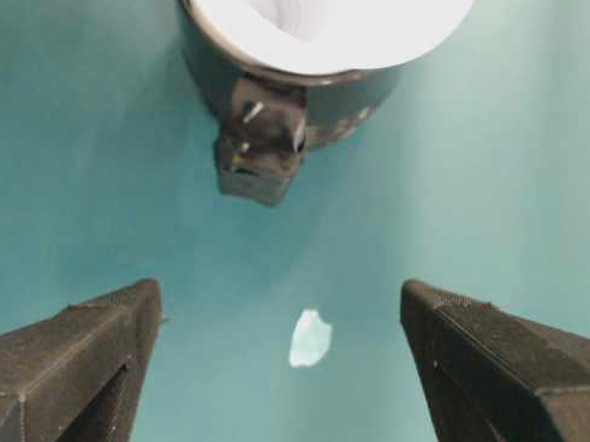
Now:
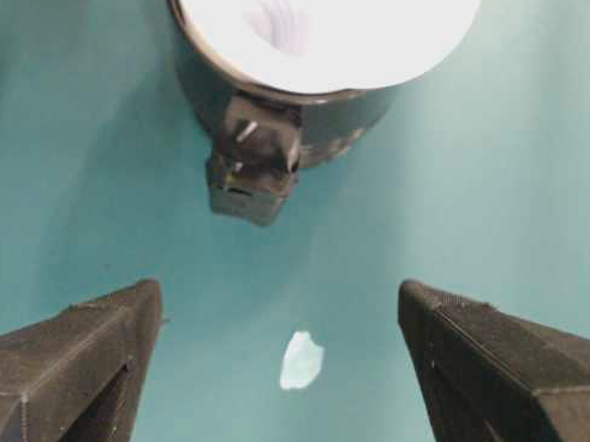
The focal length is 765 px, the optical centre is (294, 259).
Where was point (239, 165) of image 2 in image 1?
[246, 145]
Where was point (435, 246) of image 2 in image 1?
[441, 226]
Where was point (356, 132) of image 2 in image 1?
[361, 113]
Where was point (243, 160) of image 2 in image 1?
[250, 141]
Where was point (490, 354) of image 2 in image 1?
on the gripper
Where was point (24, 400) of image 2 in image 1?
on the gripper
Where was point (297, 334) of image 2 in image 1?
[305, 312]
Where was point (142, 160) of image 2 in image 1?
[150, 143]
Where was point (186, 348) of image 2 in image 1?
[196, 329]
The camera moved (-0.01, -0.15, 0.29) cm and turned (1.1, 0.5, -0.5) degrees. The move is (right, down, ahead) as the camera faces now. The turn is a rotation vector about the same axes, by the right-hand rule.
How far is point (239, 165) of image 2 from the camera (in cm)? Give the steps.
Match in image 1: (246, 145)
Lens distortion: small
Without the rotation = (246, 145) rotated by (-1.1, -0.5, 0.5) degrees = (240, 159)
Shift in y = 159 - 165 = -6 px, too small to triangulate
Depth by eye ≈ 17.1 cm
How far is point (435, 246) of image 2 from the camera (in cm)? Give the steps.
Match in image 1: (441, 226)
Lens distortion: small
Without the rotation = (441, 226) rotated by (-1.1, -0.5, 0.5) degrees = (434, 242)
Shift in y = 242 - 246 = -4 px, too small to triangulate
Depth by eye ≈ 24.6 cm
